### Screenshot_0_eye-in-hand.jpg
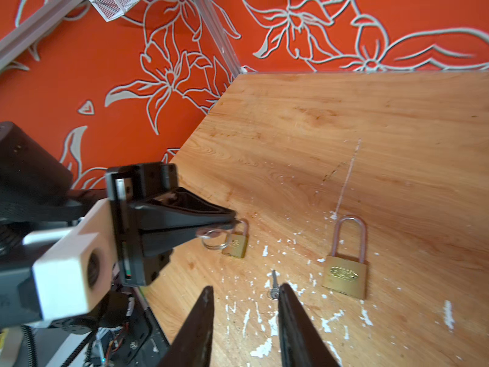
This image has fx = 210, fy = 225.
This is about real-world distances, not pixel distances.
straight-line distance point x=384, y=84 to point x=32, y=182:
61.5 centimetres.
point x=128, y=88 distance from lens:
61.8 centimetres.
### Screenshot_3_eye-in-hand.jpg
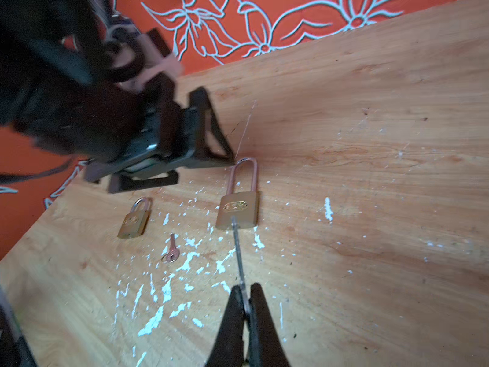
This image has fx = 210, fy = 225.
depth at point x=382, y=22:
40.1 centimetres.
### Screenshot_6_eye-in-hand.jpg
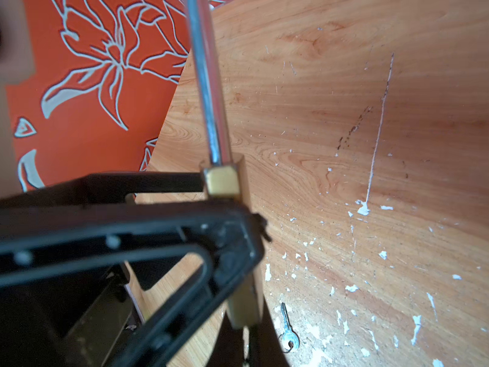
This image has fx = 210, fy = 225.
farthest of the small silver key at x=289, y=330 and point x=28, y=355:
The small silver key at x=289, y=330.
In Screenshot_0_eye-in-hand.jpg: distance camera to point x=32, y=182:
16.9 centimetres.
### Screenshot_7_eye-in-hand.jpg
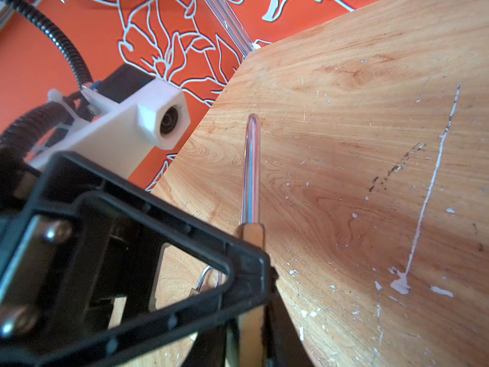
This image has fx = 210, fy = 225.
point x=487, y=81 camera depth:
16.7 centimetres.
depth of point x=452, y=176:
15.3 centimetres.
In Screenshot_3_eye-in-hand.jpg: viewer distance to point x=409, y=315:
16.5 centimetres.
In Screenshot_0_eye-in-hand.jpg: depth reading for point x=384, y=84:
46.3 centimetres.
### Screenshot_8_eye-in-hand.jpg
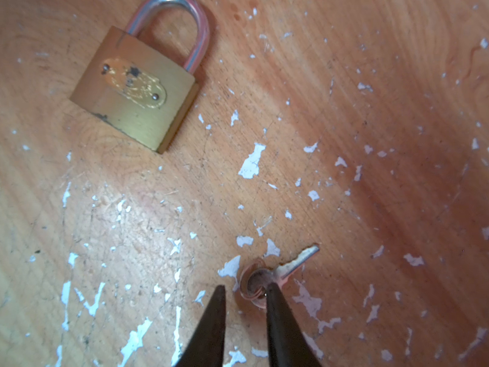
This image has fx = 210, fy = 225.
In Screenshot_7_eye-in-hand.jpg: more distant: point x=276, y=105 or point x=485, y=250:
Point x=276, y=105.
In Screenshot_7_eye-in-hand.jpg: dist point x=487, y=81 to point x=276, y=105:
25.6 centimetres.
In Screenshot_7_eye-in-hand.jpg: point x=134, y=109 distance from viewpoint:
11.6 centimetres.
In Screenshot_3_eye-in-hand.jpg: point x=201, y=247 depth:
28.8 centimetres.
